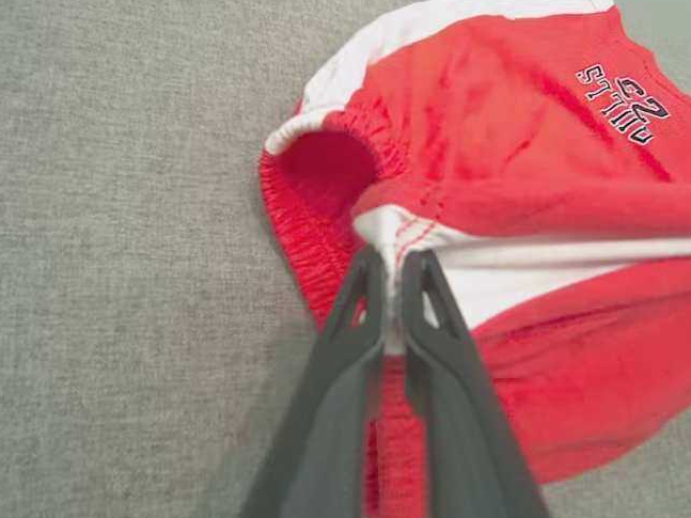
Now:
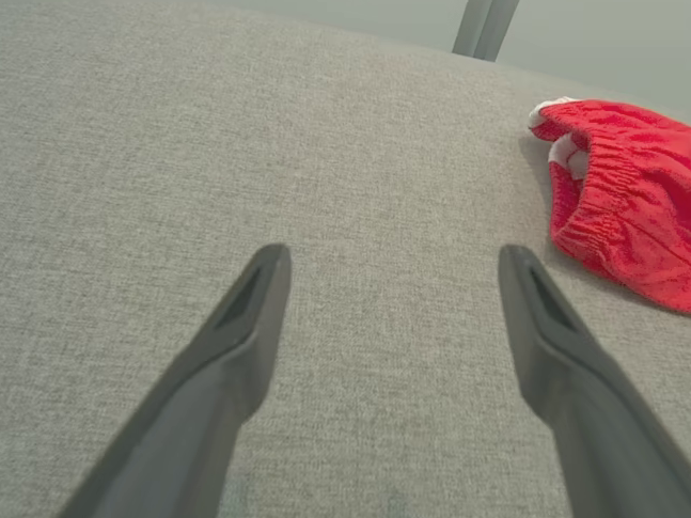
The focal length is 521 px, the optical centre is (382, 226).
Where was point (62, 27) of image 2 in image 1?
out of view
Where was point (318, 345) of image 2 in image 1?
[47, 393]
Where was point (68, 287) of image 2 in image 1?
out of view
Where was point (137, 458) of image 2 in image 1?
on the gripper
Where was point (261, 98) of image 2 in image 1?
out of view
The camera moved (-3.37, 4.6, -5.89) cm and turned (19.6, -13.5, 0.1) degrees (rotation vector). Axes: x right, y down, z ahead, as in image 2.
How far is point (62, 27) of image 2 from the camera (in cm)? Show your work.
Match in image 1: out of view, so can't triangulate
Depth by eye ≈ 30.5 cm
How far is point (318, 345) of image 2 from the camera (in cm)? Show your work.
Match in image 1: (47, 393)
Lens distortion: too large to triangulate
Depth by eye ≈ 18.5 cm
